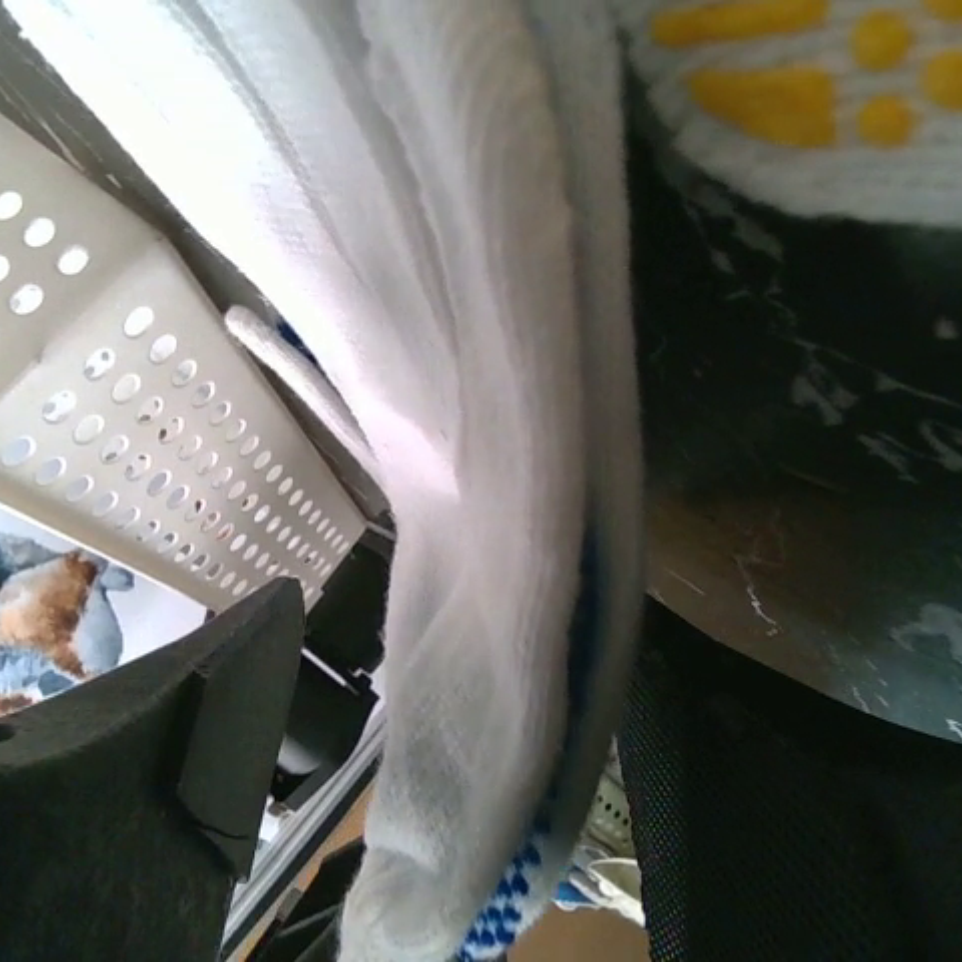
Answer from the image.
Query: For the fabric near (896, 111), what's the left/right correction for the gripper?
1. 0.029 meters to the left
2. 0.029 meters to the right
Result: 2.
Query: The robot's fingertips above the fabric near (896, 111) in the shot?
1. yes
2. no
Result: 2.
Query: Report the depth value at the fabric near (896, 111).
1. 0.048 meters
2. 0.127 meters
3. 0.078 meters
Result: 1.
